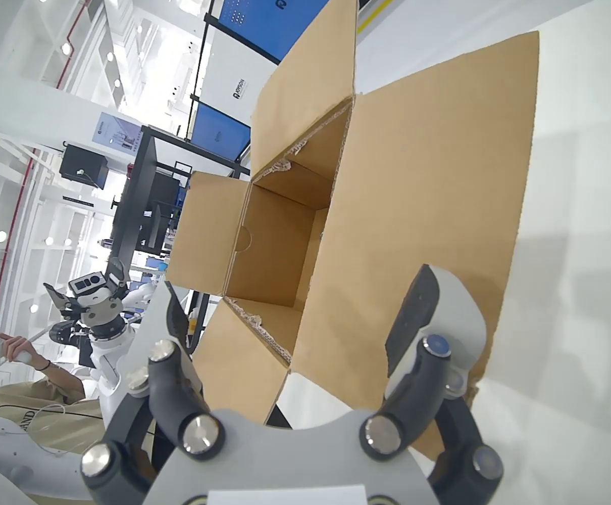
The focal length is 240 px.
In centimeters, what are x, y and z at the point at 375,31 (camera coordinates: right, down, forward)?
(56.5, -178.8, 186.9)

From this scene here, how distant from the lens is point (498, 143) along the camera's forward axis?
0.12 metres

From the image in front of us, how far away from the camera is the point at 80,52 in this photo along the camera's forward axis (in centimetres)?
358.5

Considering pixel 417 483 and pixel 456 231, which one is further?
pixel 456 231

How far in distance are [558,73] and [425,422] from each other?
1.055 ft

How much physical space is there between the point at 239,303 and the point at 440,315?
38.2 centimetres

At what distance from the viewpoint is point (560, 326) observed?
17.1 centimetres

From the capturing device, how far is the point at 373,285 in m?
0.16

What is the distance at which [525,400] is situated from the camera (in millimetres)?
178

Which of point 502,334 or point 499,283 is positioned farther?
point 502,334

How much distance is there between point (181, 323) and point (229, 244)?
0.39 meters

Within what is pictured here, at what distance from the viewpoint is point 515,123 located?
0.11 meters

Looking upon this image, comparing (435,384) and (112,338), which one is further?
(112,338)

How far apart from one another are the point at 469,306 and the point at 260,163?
0.40 metres

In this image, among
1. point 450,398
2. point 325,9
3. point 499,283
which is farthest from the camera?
point 325,9

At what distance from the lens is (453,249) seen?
0.414 ft

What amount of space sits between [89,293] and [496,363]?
2.125 ft

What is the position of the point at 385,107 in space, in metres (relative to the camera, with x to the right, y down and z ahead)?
(0.059, -0.106, 0.176)

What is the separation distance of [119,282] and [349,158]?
49.8 centimetres

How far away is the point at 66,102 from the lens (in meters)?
2.77

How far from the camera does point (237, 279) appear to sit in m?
0.47

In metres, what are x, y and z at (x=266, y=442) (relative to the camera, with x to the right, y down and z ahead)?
(-0.009, 0.045, 0.056)

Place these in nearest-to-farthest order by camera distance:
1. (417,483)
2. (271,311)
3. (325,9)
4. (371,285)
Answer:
(417,483) < (371,285) < (325,9) < (271,311)
